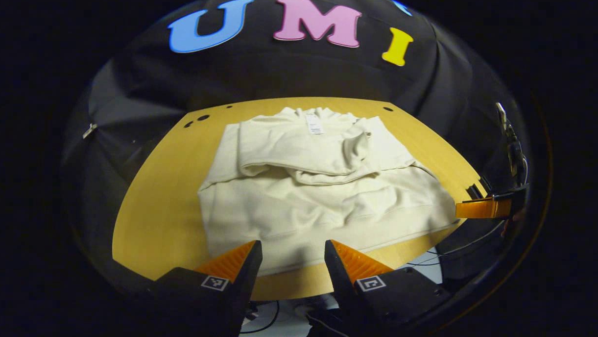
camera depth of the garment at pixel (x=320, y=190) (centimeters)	24.5
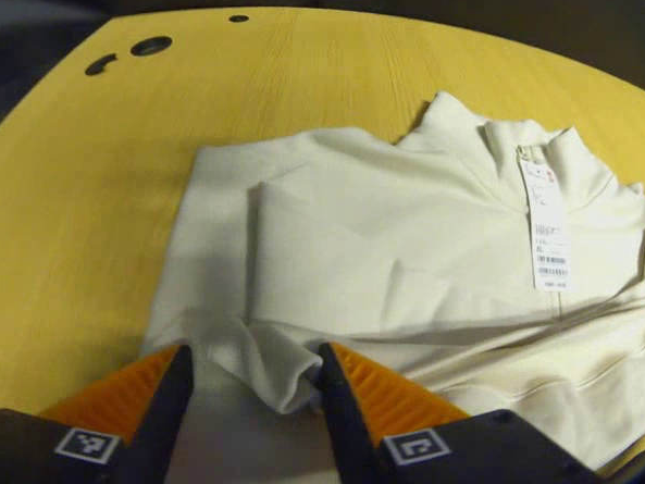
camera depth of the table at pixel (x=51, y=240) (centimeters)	18.7
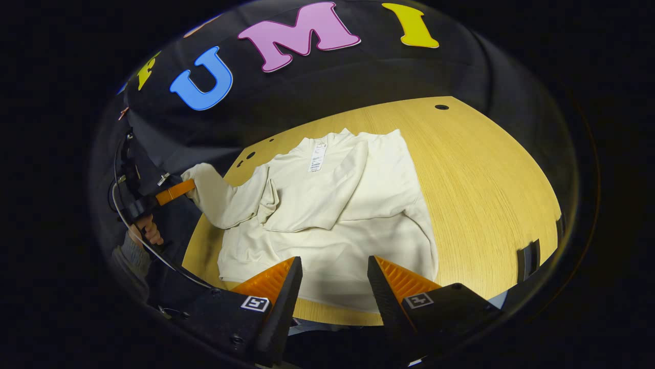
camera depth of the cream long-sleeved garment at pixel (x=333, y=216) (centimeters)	27.0
